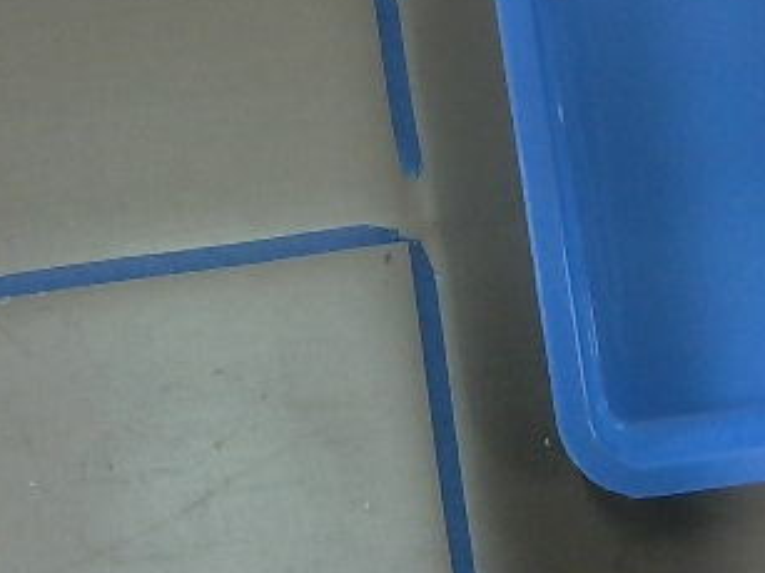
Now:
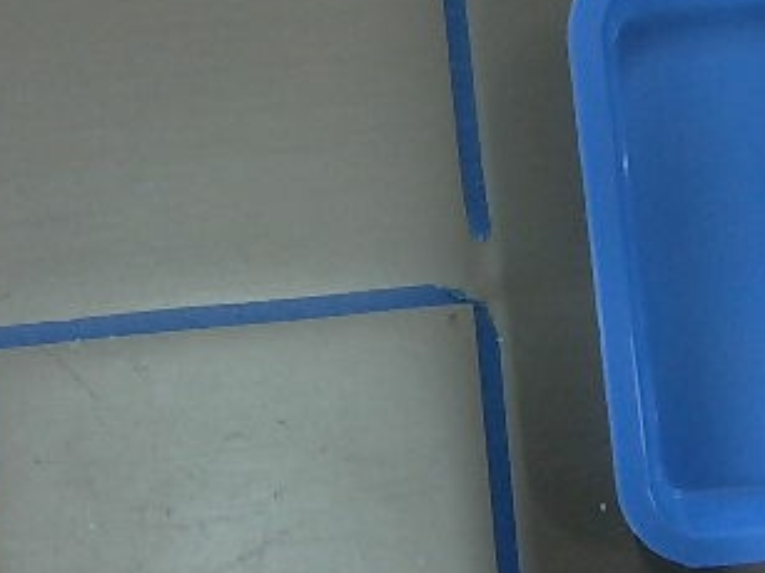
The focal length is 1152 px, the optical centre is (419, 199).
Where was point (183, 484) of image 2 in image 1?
[122, 437]
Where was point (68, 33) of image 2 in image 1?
out of view
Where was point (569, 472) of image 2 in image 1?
[513, 407]
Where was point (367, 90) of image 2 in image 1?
[290, 27]
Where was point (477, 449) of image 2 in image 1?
[419, 389]
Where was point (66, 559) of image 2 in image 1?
[7, 518]
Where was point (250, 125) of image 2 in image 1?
[171, 69]
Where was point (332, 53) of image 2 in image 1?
out of view
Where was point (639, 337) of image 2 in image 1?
[579, 268]
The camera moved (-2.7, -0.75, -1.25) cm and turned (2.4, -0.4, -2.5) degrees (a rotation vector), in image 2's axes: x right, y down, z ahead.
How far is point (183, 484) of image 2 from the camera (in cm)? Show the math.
Match in image 1: (122, 437)
Lens distortion: small
With the camera's turn undone = (122, 437) rotated by (-2.4, 0.4, 2.5) degrees = (117, 474)
Disparity in x = 117 − 183 = -66 px
Pixels from centre = 117 − 419 = -302 px
Depth = (focal length × move right − pixels from centre × move ahead) ÷ disparity = (1152 × (-2.7) − (-302) × (-1.25)) ÷ (-66) = (-3110.4 − 377.5) ÷ (-66) = -3487.9 ÷ (-66) = 52.8 cm
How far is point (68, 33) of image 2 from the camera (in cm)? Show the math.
Match in image 1: out of view, so can't triangulate
Depth by eye ≈ 52.3 cm
